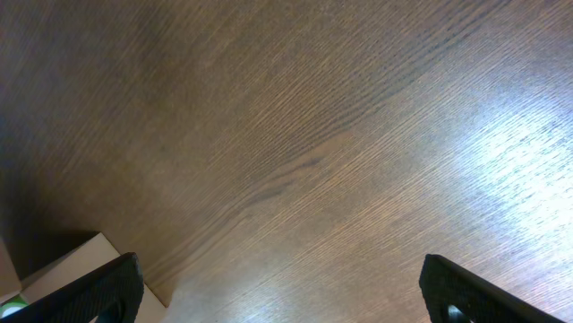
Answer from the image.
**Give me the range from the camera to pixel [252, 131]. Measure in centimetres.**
28.1 cm.

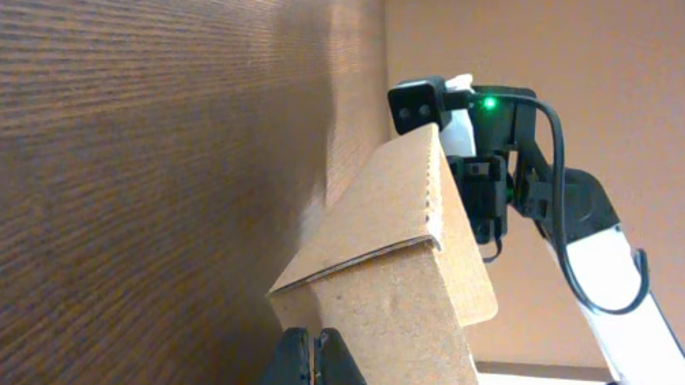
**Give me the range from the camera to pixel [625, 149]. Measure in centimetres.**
80.1 cm.

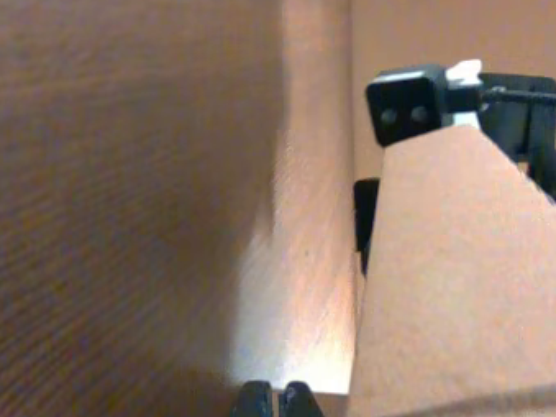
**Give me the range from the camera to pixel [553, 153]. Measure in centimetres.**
36.0 cm.

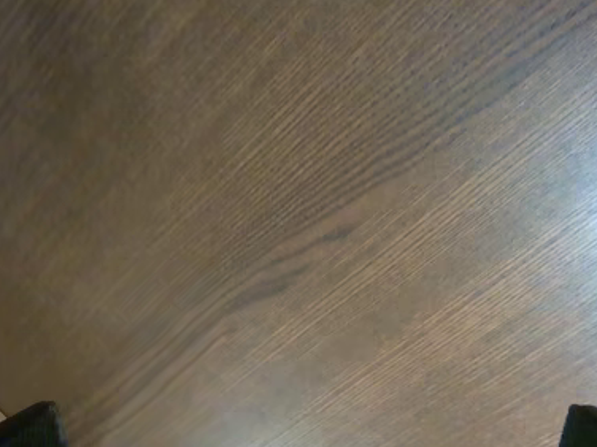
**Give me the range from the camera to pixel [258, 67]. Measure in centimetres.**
26.0 cm.

